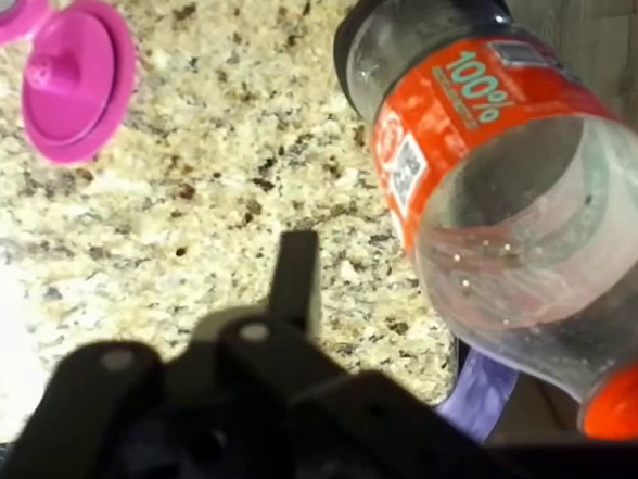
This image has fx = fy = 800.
How wide should I open the fingers to get around the pink lid near (79, 71)? In mm, please.
The estimated width of the pink lid near (79, 71) is 32 millimeters.
What size is the pink lid near (79, 71) along its longest edge? In mm, please.
A ruler laid along the pink lid near (79, 71) would read about 51 millimeters.
